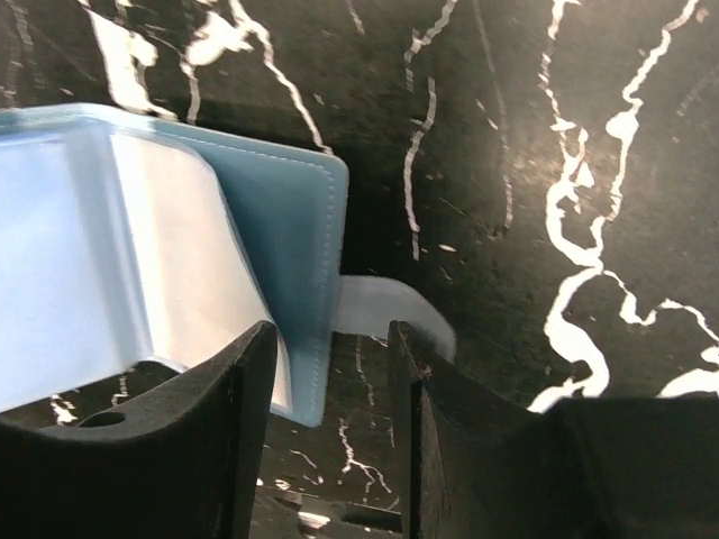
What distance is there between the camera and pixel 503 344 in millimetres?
166

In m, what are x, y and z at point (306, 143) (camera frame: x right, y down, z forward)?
(-0.016, -0.038, 0.145)

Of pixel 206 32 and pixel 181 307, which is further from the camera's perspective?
pixel 181 307

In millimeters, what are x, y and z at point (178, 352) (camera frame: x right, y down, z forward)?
(-68, 31, 182)

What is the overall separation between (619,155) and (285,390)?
0.131 metres

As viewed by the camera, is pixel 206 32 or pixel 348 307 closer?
pixel 206 32

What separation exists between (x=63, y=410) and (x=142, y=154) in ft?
0.480

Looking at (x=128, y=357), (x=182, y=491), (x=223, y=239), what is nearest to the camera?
(x=182, y=491)

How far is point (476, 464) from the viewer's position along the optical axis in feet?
0.156

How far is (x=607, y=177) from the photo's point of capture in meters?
0.135

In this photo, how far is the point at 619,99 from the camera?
125mm

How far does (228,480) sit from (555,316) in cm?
11.4

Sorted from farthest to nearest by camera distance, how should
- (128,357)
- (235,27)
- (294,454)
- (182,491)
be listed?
(294,454)
(128,357)
(235,27)
(182,491)

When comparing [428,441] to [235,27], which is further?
[235,27]

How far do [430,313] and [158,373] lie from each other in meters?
0.119

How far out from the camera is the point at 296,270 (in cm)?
15.8

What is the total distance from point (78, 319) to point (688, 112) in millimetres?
191

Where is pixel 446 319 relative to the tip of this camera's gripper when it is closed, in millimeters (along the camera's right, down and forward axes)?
(39, -2, 17)

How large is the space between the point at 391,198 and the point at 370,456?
11.5cm

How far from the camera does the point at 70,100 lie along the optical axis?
0.151 m

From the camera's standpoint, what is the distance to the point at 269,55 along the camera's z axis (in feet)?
0.443

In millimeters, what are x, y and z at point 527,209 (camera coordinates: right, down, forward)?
(49, -18, 143)

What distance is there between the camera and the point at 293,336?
6.60 inches

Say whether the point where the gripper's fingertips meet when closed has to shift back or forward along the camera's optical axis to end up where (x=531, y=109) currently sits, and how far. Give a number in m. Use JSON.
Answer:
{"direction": "back", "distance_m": 0.019}

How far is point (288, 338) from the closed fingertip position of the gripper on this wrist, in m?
0.025

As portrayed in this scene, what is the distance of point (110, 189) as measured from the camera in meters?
0.154

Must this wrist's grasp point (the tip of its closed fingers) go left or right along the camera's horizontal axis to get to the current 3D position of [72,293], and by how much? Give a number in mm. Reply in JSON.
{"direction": "left", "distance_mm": 85}
